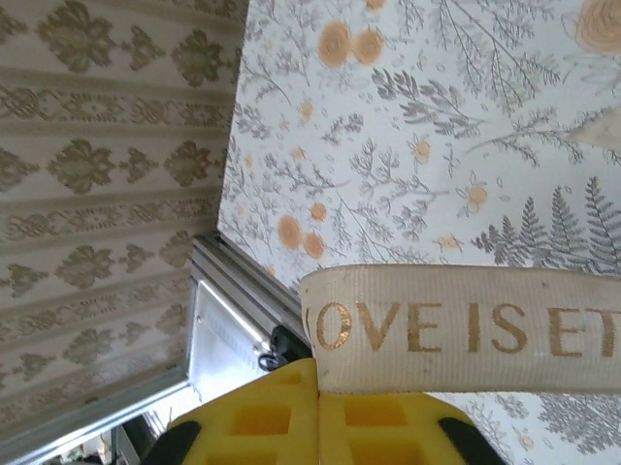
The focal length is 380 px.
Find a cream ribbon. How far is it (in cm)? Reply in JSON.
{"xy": [391, 328], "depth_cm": 6.6}
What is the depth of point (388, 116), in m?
0.327
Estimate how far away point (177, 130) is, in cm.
51.0
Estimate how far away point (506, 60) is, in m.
0.256
